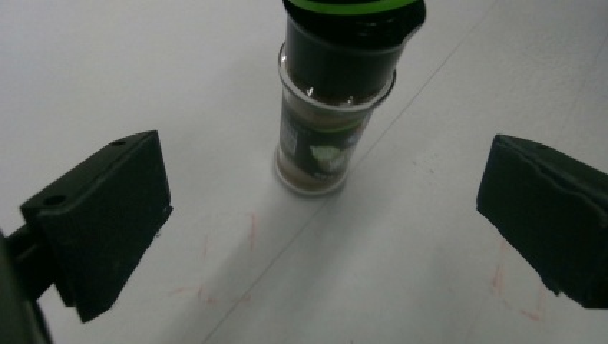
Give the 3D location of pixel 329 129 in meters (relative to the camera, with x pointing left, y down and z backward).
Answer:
(-0.009, -0.016, -0.117)

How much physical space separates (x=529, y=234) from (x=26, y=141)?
0.743 feet

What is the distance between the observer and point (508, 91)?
0.733 feet

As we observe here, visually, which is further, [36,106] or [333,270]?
[36,106]

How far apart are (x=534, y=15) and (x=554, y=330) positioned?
0.858 ft

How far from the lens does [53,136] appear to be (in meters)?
0.170

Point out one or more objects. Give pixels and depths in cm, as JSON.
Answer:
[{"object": "white table", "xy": [108, 65], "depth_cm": 19.8}]

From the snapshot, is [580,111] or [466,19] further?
[466,19]

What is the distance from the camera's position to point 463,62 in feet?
0.764

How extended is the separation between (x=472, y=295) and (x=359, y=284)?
0.057 meters

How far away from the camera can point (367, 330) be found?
0.140 m

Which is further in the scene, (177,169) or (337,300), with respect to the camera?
(177,169)

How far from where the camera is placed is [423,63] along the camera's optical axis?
22.7 cm

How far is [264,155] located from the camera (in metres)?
0.178

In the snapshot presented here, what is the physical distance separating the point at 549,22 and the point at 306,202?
278 millimetres

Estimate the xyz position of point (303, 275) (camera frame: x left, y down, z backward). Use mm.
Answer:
(0, 49, -149)

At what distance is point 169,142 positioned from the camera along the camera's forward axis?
17.6 cm

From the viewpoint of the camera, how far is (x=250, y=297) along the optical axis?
5.58 inches
